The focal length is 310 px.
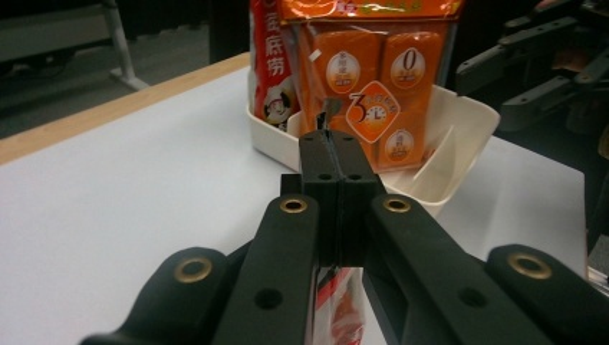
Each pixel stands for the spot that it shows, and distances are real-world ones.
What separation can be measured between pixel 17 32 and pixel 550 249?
1.855 meters

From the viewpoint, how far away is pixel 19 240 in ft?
0.807

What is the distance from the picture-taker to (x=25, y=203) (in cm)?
27.2

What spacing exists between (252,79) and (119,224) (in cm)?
18.1

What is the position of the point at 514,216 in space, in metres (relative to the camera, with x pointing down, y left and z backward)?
(0.047, -0.228, -0.336)

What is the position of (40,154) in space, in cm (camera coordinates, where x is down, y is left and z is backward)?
(-1.9, 27.2, -31.9)

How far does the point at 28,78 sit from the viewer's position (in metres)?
1.626

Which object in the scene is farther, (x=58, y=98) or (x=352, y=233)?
(x=58, y=98)

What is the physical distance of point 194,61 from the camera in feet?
6.431

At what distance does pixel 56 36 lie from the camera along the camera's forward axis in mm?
1395

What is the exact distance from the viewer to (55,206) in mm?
274

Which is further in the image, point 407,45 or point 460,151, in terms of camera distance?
point 460,151

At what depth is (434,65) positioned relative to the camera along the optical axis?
309mm

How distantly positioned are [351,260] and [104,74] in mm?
2109

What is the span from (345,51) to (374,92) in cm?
5.0

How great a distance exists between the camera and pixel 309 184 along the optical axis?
0.084 meters

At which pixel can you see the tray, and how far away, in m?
(460, 135), 0.337 m

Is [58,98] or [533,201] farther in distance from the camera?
[58,98]
